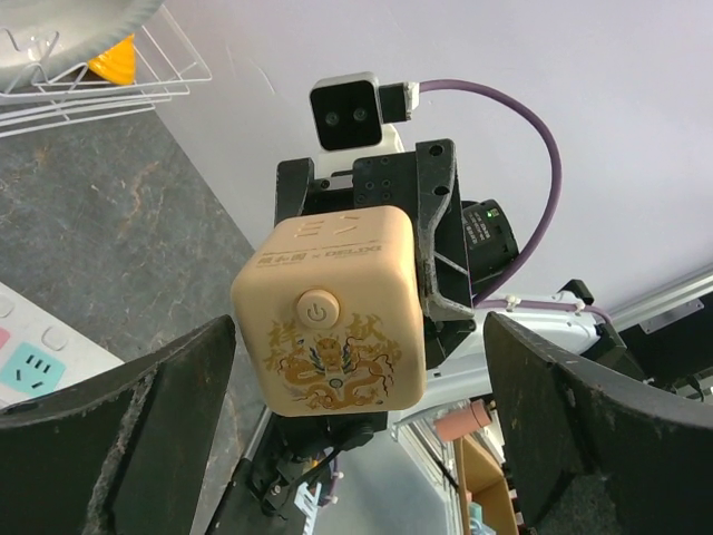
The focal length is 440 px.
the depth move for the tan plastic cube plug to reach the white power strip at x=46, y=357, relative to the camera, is farther
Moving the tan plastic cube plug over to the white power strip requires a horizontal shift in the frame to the left.
